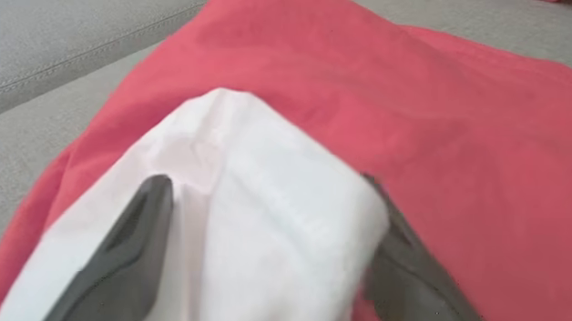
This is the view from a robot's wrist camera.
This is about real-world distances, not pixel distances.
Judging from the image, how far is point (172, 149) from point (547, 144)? 12.8cm.
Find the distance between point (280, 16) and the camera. 22.9cm.
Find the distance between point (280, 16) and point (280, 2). 1.2cm.
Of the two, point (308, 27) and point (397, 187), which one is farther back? Point (308, 27).
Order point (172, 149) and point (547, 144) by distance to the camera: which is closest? Point (172, 149).
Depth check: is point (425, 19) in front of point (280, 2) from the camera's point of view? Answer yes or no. No.
